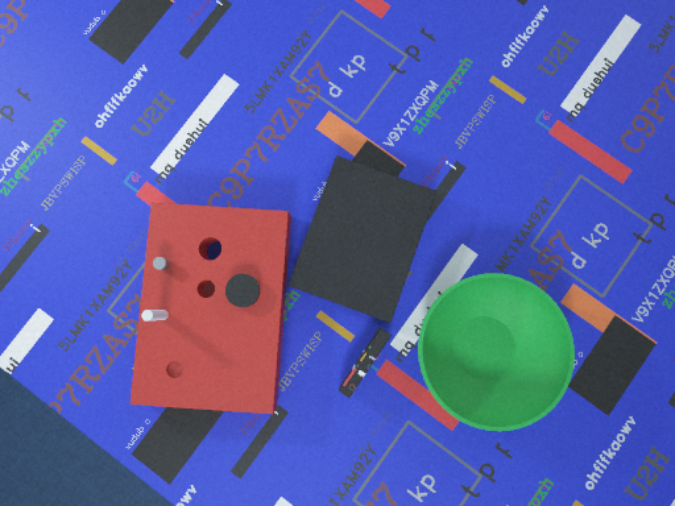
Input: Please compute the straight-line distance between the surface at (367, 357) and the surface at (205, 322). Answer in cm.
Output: 14.5 cm
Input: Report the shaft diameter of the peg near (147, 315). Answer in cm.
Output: 0.9 cm
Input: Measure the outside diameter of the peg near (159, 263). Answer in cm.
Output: 1.1 cm
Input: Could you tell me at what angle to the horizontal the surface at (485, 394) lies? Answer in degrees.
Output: 31 degrees
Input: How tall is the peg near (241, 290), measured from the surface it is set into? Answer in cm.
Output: 0.8 cm
